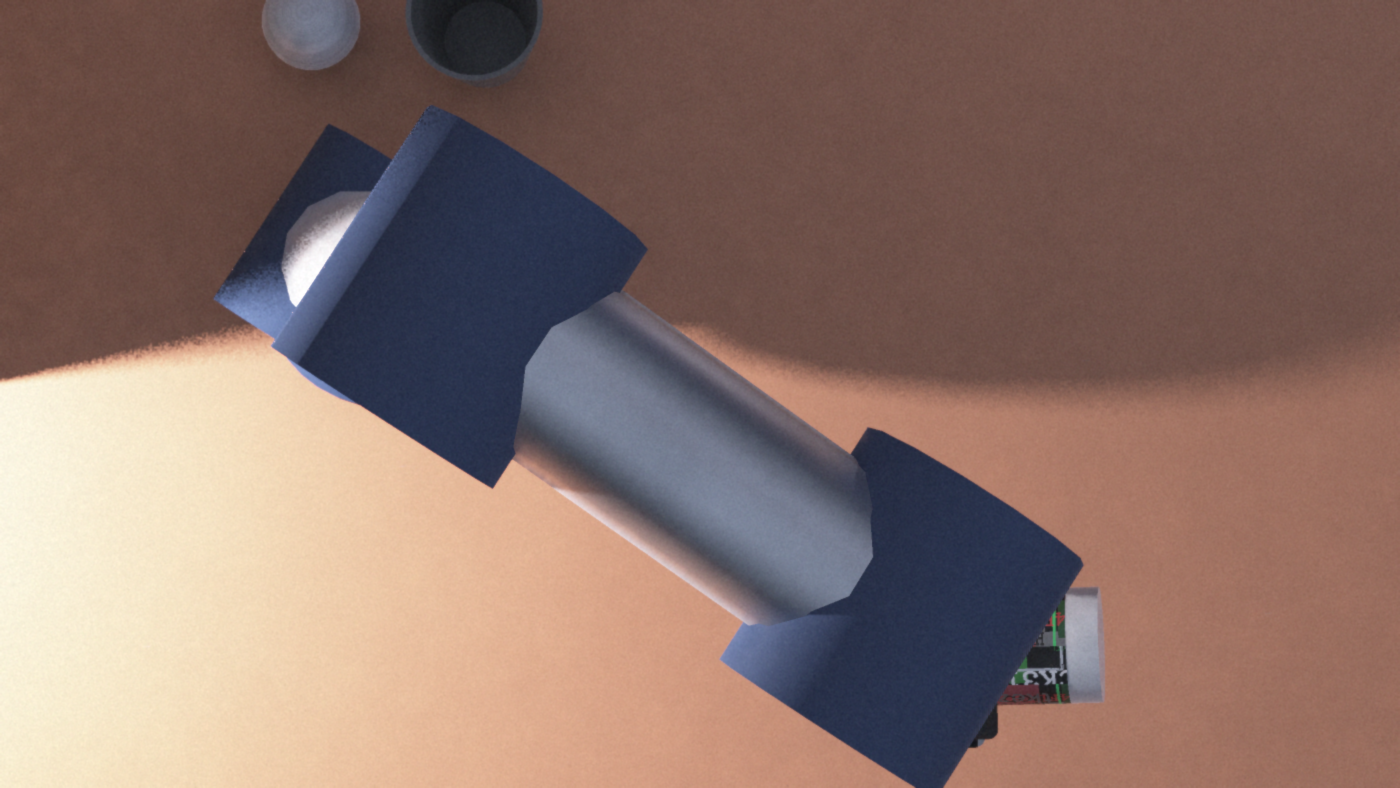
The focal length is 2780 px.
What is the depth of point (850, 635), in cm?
105.3
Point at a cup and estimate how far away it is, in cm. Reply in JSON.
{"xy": [475, 37], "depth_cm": 164.6}
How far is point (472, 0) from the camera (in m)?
1.643
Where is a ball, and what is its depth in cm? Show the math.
Location: (311, 31)
Endpoints: (264, 35), (358, 35)
Size in pixels = 358 − 264 = 94 px
Real size ≈ 5.4 cm
Distance from the camera = focal length × real size ÷ size in pixels = 2780 × 5.4 ÷ 94 = 159.7 cm
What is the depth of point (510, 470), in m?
1.633
